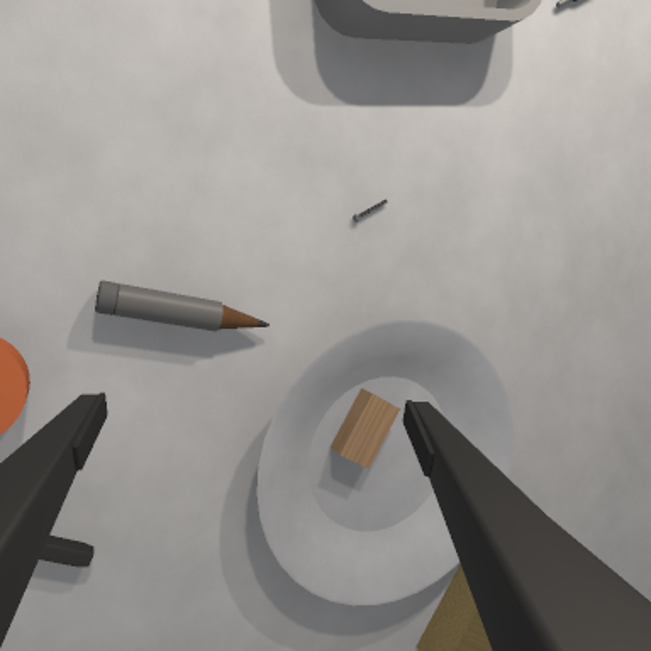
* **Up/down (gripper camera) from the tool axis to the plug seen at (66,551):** Down
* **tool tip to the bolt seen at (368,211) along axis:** 24.2 cm
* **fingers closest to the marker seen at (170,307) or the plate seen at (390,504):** The marker
